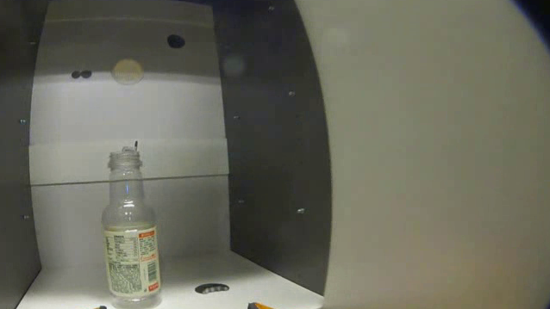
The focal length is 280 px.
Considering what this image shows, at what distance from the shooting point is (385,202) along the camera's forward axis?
231mm

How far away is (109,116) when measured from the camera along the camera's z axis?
0.38 metres

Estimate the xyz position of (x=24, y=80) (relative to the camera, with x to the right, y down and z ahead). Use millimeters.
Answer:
(-349, -147, 271)

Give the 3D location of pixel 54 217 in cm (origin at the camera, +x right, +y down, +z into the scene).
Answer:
(-32.7, 10.3, 30.8)

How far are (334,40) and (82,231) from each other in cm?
45.6

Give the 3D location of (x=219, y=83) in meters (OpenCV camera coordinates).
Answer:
(-0.100, -0.158, 0.517)

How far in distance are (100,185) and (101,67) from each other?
23.9 cm

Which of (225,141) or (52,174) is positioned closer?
(52,174)

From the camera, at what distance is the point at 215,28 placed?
0.53 metres

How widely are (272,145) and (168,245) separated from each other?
0.26m

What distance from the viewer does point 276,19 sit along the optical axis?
0.35 metres

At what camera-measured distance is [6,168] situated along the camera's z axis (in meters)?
0.21

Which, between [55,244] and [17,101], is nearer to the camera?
[17,101]

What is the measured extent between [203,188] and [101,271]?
23.4cm

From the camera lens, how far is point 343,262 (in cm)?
26.3

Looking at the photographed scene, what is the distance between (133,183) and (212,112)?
0.27m

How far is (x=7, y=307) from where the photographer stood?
0.13m

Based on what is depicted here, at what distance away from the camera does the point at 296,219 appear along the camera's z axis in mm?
334

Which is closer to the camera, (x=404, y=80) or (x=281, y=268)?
(x=404, y=80)

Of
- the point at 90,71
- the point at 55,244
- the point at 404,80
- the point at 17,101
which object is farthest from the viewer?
the point at 90,71

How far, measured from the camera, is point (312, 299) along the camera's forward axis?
0.909 feet

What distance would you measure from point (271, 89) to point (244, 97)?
0.252ft

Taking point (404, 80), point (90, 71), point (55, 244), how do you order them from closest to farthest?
point (404, 80)
point (55, 244)
point (90, 71)
